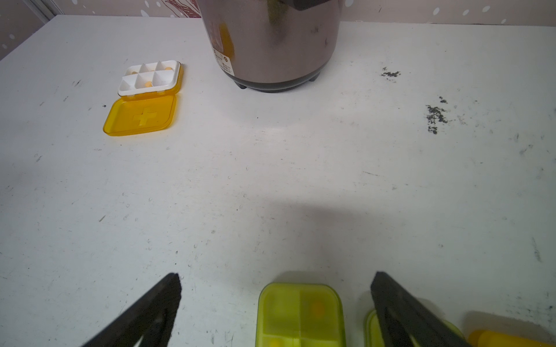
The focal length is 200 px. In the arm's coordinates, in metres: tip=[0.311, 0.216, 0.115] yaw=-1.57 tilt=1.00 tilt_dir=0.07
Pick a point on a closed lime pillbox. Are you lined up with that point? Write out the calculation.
Closed lime pillbox: pixel (299, 312)
Going straight down, the gripper lands at: (287, 288)
Error right in the picture ≈ 0.010 m
Error up in the picture ≈ -0.016 m
Picture right, in the arm's axes = (cos(yaw), sin(yaw)) = (cos(-1.57), sin(-1.57)) = (0.001, -1.000)
Picture up, in the arm's axes = (-sin(yaw), cos(yaw)) = (1.000, 0.001)
Move = error right · picture right + error up · picture up = 0.010 · (0.001, -1.000) + (-0.016) · (1.000, 0.001) = (-0.016, -0.010) m
New position = tip + move = (0.311, 0.216) + (-0.016, -0.010) = (0.295, 0.206) m
Length of the move = √((-0.016)² + (-0.010)²) = 0.019 m
Lined up (within 0.02 m)? 0.019 < 0.02, so yes
